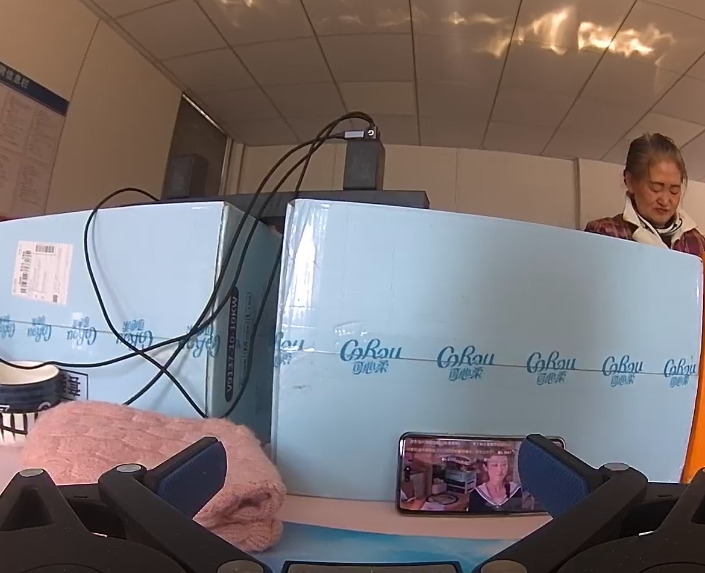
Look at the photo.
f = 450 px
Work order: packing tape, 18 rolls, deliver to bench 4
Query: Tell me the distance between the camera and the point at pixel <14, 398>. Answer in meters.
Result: 0.37 m.
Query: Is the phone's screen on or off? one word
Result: On
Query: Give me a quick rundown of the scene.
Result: Two big light blue cartons sit on a table, with black cables draped over the left one and dark equipment behind them. In front are a pink knitted item, a striped round object at the far left and a phone leaning on the right carton. A person with grey hair stands behind the boxes at right, looking down, under a tiled ceiling.
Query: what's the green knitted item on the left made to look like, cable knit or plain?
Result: It's pink, not green; cable knit.
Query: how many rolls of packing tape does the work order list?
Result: The work order lists 18 rolls of packing tape.
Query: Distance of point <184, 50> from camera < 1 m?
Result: No.
